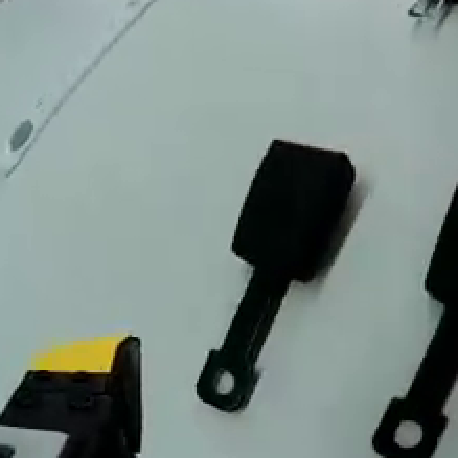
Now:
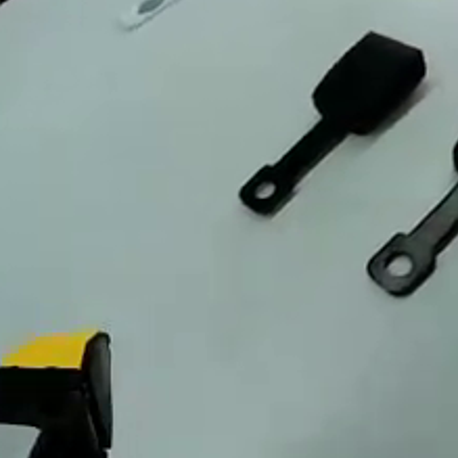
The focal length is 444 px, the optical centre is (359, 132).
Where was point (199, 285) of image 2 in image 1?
out of view
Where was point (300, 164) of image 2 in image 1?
[249, 338]
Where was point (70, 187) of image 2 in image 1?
hidden
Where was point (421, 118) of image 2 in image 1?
[367, 234]
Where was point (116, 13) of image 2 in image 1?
out of view
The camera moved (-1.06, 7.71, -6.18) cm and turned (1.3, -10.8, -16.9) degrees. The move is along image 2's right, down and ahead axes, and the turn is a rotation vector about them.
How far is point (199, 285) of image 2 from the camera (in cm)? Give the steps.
In image 1: out of view, so can't triangulate
Estimated depth ≈ 23.4 cm
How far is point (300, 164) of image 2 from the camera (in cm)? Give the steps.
In image 1: (249, 338)
Lens distortion: too large to triangulate
Estimated depth ≈ 27.8 cm
